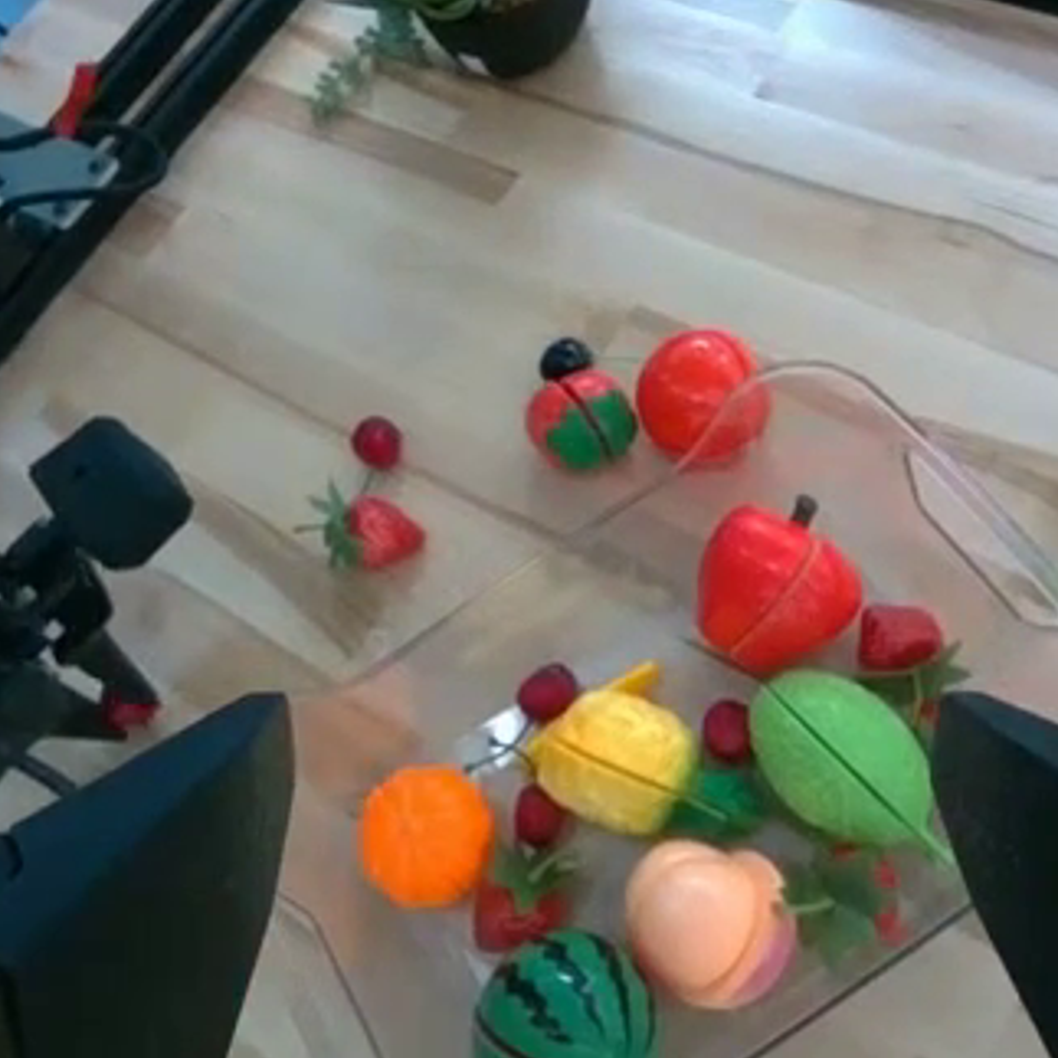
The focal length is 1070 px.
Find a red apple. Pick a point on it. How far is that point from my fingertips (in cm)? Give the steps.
Where the fingertips would meet: at (644, 741), depth ≈ 10.9 cm
Red apple: at (777, 587), depth ≈ 38.0 cm
Ahead = object depth - fingertip depth = 38.0 - 10.9 = 27.1 cm
Right of the fingertips ≈ 7.3 cm
Down from the fingertips ≈ -0.8 cm
Straight-line distance = √(ahead² + right² + down²) = √(27.1² + 7.3² + (-0.8)²) = 28.1 cm
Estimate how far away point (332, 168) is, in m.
0.577
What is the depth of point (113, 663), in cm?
43.7
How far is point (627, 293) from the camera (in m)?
0.503
